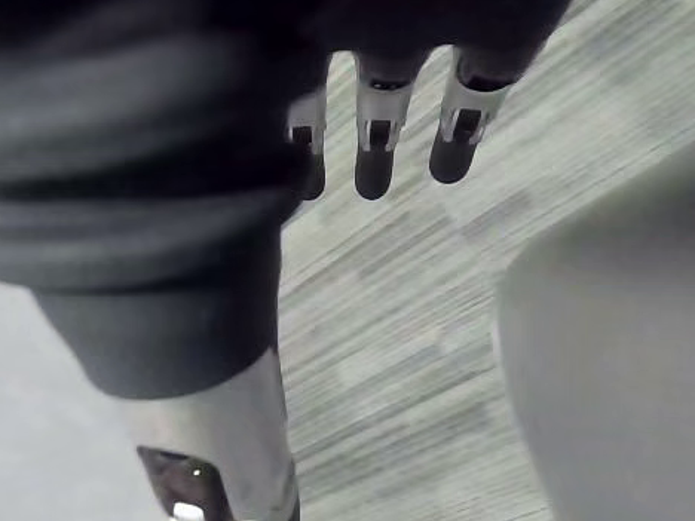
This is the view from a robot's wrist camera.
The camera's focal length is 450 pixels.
Query: Estimate the camera's range to the point at (434, 506).
Result: 59.6 centimeters
Query: Depth reading at the point at (366, 235)?
Result: 66.7 centimeters
Query: Tell me how far into the scene the point at (211, 152) sits, measured from the camera.
Result: 5.1 centimeters
